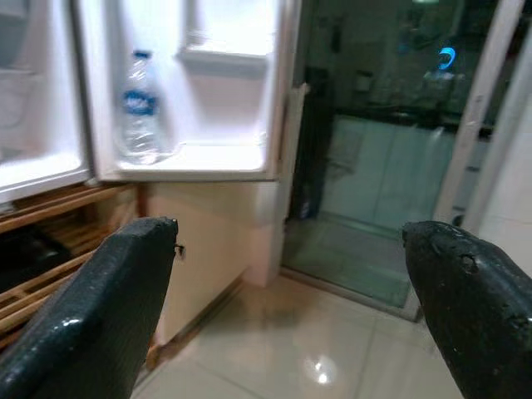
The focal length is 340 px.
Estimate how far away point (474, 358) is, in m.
0.069
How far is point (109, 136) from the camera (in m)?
0.657
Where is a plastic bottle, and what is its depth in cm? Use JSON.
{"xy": [139, 145], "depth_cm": 62.8}
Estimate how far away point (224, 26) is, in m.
0.646
